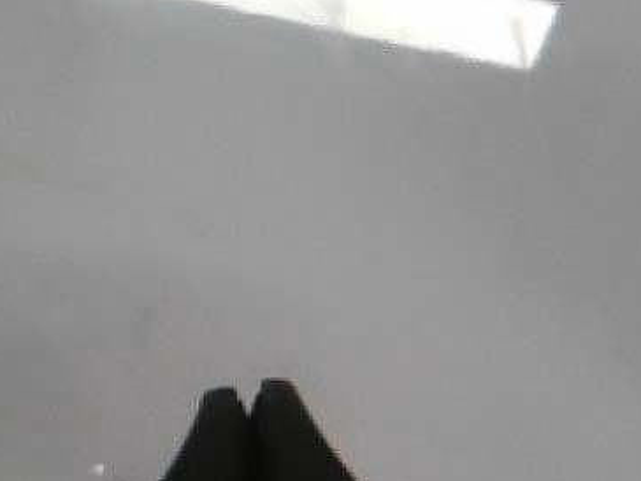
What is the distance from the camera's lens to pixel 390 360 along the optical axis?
0.632ft

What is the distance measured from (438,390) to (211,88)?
0.278 feet

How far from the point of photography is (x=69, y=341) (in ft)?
0.588

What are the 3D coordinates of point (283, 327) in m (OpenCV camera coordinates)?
(-0.008, 0.019, 0.189)

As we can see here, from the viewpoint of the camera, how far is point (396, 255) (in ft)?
0.643

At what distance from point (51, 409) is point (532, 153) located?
124mm

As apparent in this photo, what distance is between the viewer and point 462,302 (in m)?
0.198

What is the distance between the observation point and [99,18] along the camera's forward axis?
19.1 centimetres

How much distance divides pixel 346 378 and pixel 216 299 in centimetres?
3.3

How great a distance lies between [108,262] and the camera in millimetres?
185

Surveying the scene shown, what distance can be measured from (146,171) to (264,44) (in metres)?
0.041

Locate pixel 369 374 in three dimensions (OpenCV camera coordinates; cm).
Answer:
(1.1, 2.9, 19.1)

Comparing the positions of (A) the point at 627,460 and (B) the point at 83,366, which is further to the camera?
(A) the point at 627,460

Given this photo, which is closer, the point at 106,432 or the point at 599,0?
the point at 106,432

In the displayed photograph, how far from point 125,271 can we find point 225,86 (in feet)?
0.156

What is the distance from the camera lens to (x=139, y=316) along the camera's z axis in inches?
7.21

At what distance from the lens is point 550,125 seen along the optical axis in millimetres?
209

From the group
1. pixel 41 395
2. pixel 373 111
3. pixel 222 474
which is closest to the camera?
pixel 222 474

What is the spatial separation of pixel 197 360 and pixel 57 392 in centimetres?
3.0

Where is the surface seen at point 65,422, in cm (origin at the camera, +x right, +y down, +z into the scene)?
(-5.3, 3.8, 17.8)

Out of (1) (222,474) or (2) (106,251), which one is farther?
(2) (106,251)

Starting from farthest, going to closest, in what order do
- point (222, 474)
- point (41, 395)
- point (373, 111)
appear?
point (373, 111) → point (41, 395) → point (222, 474)

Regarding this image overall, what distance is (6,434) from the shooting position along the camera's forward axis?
17.6 centimetres
